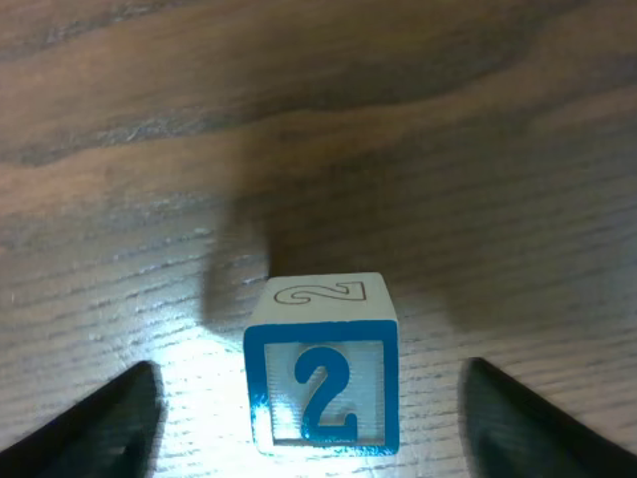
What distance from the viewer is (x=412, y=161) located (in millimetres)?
103

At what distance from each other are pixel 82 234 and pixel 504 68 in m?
0.110

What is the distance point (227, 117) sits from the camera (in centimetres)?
10.2

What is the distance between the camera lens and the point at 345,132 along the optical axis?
0.102 meters

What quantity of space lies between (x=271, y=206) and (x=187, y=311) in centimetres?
3.6

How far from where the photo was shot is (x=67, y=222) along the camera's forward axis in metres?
0.109

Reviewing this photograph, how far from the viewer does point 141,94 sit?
102mm

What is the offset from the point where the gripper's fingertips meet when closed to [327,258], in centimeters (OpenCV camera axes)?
(0.5, -3.0, 1.3)

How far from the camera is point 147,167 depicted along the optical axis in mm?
105

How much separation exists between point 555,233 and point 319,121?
0.206 ft

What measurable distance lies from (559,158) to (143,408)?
0.351 ft

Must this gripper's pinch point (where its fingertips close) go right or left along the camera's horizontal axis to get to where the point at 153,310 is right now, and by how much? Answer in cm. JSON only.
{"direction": "left", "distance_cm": 4.1}

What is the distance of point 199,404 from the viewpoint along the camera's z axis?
119 millimetres

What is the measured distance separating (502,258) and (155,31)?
0.099 m

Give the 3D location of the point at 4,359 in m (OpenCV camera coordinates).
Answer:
(-0.089, 0.034, 0.118)

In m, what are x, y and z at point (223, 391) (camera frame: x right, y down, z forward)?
(-0.026, 0.042, 0.117)

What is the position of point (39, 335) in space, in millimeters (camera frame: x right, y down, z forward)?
(-77, 27, 116)

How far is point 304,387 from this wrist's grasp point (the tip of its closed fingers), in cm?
1.4

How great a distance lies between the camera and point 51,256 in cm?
11.1

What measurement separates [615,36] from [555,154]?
0.090 ft

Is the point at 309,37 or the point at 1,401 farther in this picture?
the point at 1,401

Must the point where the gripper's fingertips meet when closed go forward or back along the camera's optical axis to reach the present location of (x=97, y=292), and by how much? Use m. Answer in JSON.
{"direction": "forward", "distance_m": 0.018}

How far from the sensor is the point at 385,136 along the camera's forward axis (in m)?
0.102

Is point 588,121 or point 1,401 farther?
point 1,401
